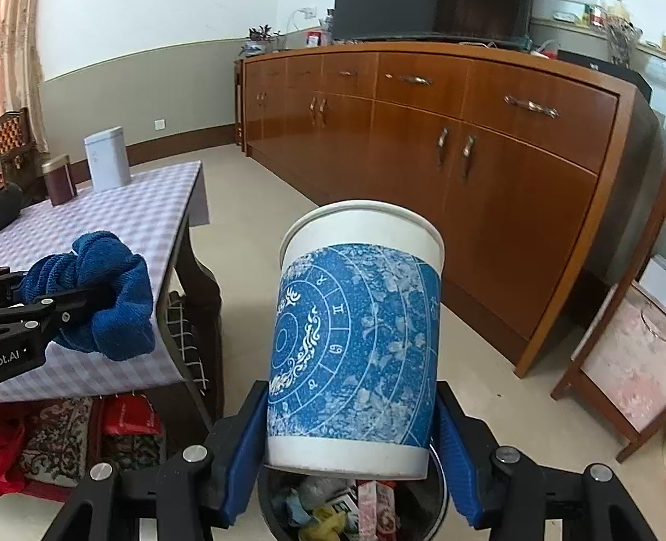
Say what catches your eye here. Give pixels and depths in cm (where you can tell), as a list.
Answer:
- long wooden sideboard (455,144): 79.7 cm
- white tin (107,158): 55.1 cm
- round black trash bin (433,526): 29.3 cm
- maroon canister (59,179)
- blue-and-white paper cup (354,340): 9.0 cm

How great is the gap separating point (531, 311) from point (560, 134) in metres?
0.427

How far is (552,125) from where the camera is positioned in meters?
0.544

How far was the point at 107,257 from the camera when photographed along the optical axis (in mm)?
156

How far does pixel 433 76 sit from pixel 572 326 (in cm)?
87.4

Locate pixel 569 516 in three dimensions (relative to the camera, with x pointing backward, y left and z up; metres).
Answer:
(-0.052, -0.061, -0.062)

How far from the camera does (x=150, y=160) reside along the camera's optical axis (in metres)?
2.472

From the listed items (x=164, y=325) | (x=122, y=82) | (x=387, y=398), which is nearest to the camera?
(x=387, y=398)

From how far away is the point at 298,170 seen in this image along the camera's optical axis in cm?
167.7

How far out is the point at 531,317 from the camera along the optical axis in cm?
71.7

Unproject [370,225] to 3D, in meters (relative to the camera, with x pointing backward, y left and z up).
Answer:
(-0.106, -0.012, 0.014)

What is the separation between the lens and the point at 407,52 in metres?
0.824

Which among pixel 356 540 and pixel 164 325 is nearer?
pixel 164 325

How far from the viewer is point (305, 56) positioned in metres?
1.312

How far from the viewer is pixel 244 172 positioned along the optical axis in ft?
6.788

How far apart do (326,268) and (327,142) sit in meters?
1.367

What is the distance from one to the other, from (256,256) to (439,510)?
105.5 centimetres

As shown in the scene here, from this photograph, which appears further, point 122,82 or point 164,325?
point 122,82
